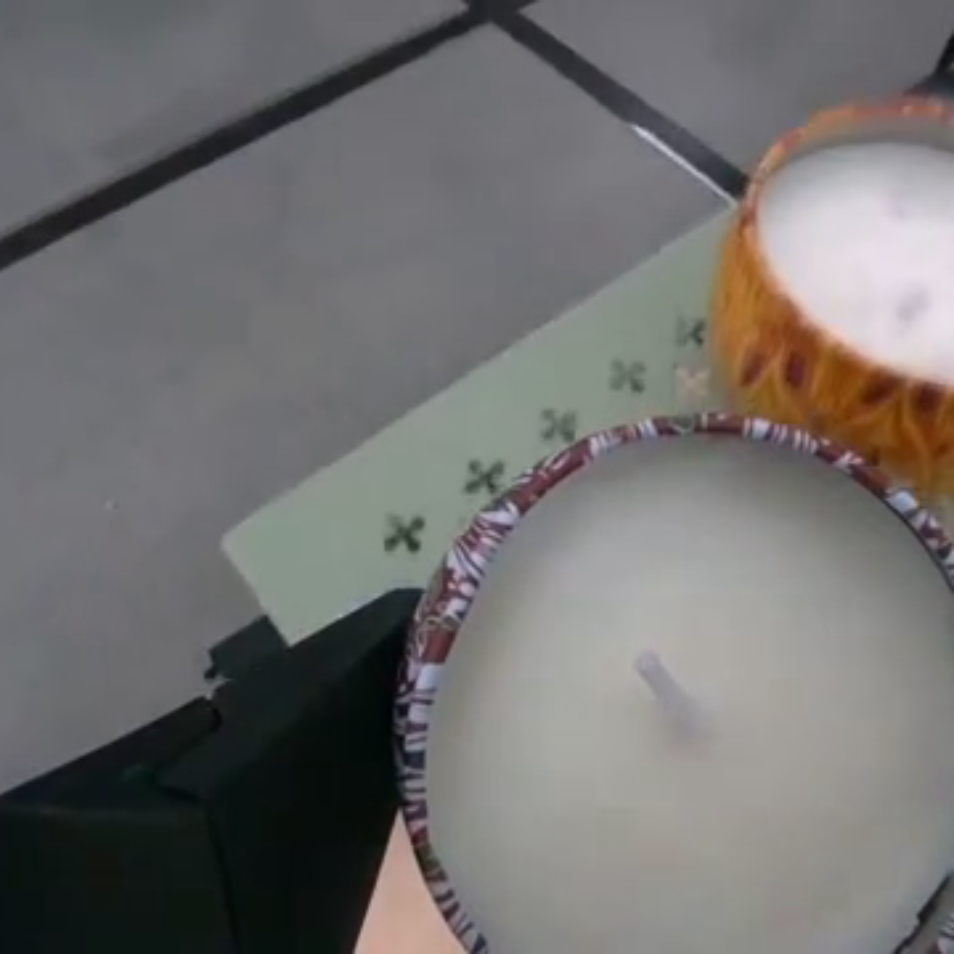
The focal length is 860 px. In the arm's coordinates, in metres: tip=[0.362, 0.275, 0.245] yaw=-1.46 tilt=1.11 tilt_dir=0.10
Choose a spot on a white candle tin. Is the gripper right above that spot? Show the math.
White candle tin: pixel (708, 695)
Spot straight below the gripper: (681, 634)
Gap right in the picture ≈ 0.001 m
Gap up in the picture ≈ -0.016 m
Picture right, in the arm's axes = (cos(yaw), sin(yaw)) = (cos(-1.46), sin(-1.46)) = (0.111, -0.994)
Picture up, in the arm's axes = (-sin(yaw), cos(yaw)) = (0.994, 0.111)
Move = gap right · picture right + gap up · picture up = 0.001 · (0.111, -0.994) + (-0.016) · (0.994, 0.111) = (-0.016, -0.003) m
New position = tip + move = (0.362, 0.275) + (-0.016, -0.003) = (0.346, 0.272) m
Length of the move = √((-0.016)² + (-0.003)²) = 0.016 m
Lined up (within 0.02 m)? 0.016 < 0.02, so yes
